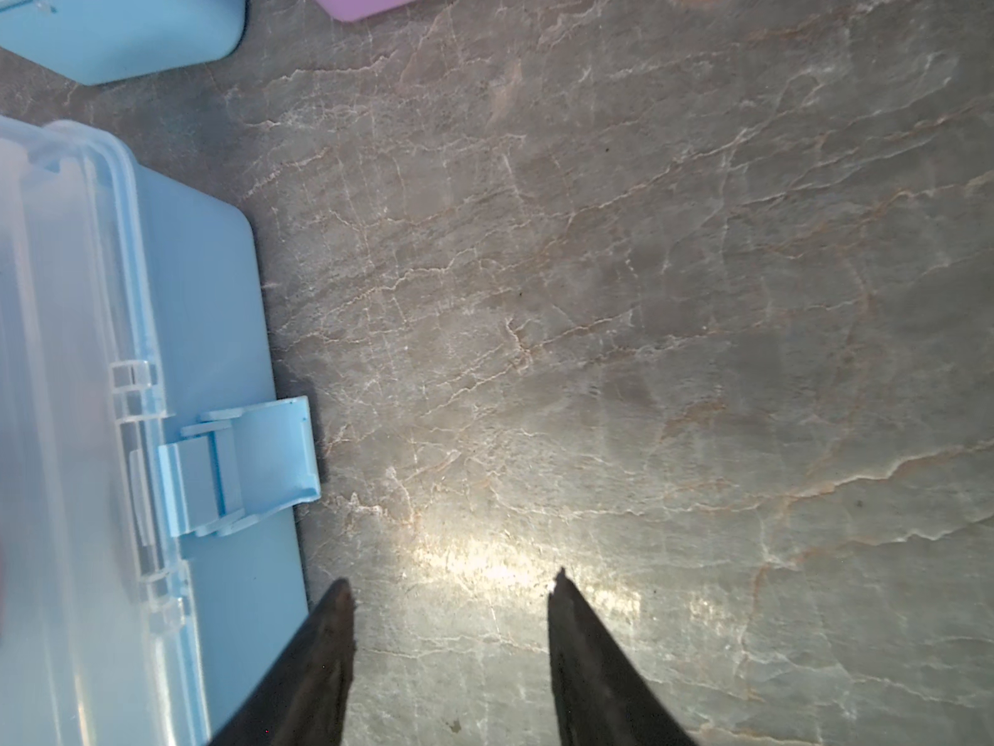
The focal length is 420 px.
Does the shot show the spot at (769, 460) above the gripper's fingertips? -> yes
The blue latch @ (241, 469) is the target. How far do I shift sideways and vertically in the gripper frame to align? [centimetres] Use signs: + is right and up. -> -8.5, -2.5
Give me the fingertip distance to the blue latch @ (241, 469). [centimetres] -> 11.7
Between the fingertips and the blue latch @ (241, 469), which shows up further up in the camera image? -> the blue latch @ (241, 469)
